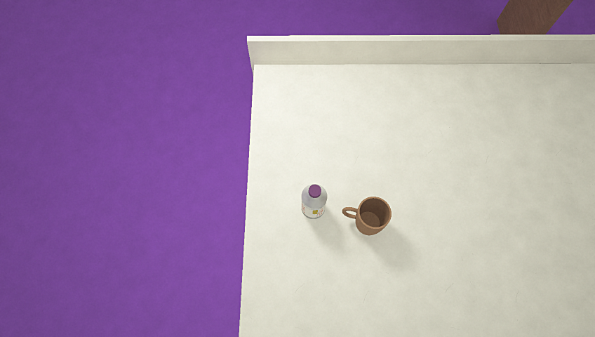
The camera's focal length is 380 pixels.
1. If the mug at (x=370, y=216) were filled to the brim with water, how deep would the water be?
3.6 in
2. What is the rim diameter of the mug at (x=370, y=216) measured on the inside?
2.8 in
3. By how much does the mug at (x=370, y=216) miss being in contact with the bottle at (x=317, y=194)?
1.7 in
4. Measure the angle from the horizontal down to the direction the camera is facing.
66°
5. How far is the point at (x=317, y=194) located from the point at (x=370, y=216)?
7.7 in
